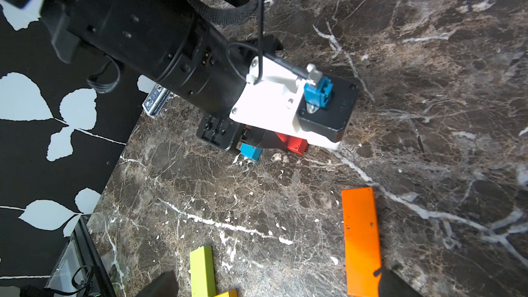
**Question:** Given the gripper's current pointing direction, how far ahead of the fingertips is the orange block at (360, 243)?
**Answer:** 71 millimeters

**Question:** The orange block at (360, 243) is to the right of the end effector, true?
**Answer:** yes

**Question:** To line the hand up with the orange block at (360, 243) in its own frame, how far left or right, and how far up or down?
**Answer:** right by 78 millimeters, down by 51 millimeters

